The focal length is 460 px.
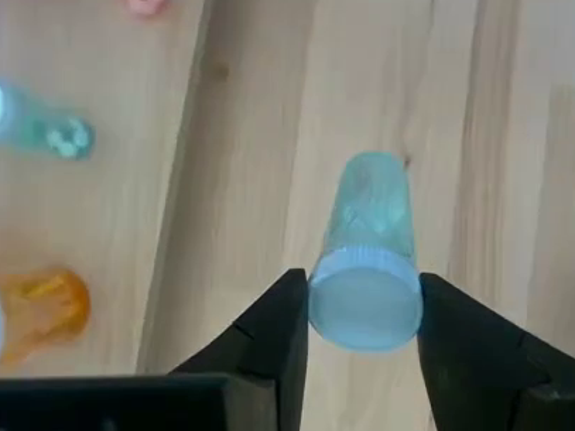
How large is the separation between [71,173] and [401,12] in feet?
0.664

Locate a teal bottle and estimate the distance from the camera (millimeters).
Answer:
[375,219], 114 millimeters

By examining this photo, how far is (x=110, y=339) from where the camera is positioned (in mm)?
232

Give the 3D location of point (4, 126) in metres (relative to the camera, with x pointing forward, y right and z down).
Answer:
(0.182, -0.107, -0.034)

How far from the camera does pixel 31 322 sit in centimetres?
19.3

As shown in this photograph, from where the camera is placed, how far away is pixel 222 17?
0.917 ft

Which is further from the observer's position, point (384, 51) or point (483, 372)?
point (384, 51)

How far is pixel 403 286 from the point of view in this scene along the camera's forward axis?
0.095 metres

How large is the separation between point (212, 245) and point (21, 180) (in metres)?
0.102

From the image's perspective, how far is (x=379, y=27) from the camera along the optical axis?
0.264 meters

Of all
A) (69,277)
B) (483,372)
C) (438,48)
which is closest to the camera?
(483,372)

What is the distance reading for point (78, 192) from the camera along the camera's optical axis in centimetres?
23.9

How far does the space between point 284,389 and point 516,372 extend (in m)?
0.031

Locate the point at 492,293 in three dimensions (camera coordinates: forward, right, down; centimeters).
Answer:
(24.6, 11.5, 4.4)

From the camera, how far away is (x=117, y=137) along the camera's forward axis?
23.7 cm

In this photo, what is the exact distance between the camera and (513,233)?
0.246 meters

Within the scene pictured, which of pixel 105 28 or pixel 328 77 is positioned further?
pixel 328 77

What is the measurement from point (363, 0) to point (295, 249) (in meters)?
0.152
